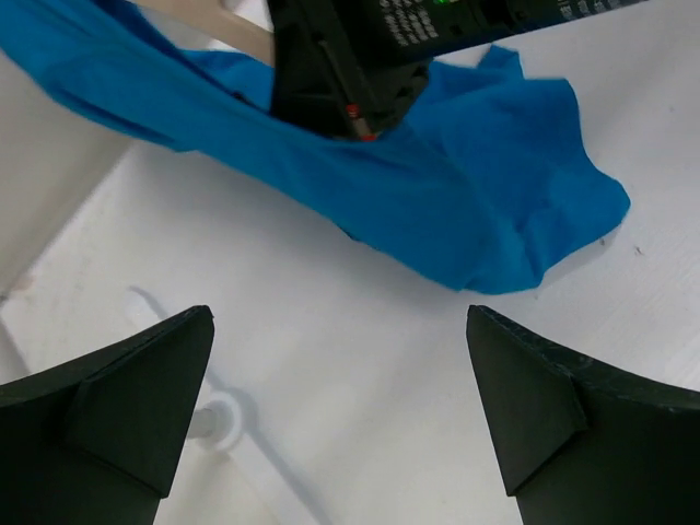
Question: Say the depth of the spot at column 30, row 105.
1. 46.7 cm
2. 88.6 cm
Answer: 1

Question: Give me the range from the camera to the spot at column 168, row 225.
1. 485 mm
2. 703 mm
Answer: 1

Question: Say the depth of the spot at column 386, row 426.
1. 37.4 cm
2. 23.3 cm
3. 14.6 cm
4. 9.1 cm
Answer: 1

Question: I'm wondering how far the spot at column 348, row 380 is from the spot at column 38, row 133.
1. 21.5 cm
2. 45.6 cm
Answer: 2

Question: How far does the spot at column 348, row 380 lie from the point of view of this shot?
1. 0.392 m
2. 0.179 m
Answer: 1

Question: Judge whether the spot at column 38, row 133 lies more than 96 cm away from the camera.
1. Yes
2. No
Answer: 2

